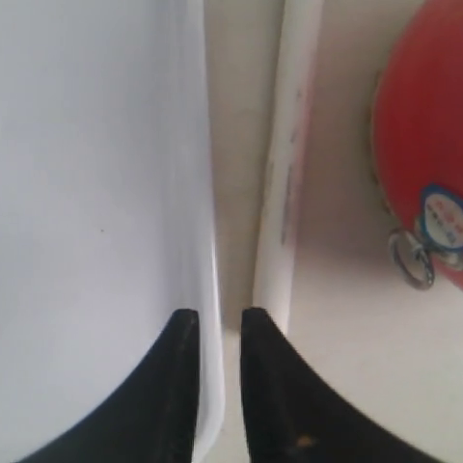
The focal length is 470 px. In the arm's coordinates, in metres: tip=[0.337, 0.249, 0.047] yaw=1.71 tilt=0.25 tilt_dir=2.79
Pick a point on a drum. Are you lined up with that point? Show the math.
Drum: at (459, 146)
Where the gripper would land: (199, 280)
Error right in the picture: about 0.057 m
Error up in the picture: about 0.051 m
Picture right, in the arm's axes = (cos(yaw), sin(yaw)) = (cos(1.71), sin(1.71)) = (-0.139, 0.990)
Picture up, in the arm's axes = (-sin(yaw), cos(yaw)) = (-0.990, -0.139)
Move = error right * picture right + error up * picture up = 0.057 * (-0.139, 0.990) + 0.051 * (-0.990, -0.139) = (-0.058, 0.049) m
Goal = tip + move = (0.337, 0.249) + (-0.058, 0.049) = (0.279, 0.298) m
Length of the move = sqrt((-0.058)^2 + 0.049^2) = 0.076 m
Lined up (within 0.02 m)? 0.076 >= 0.02, so no
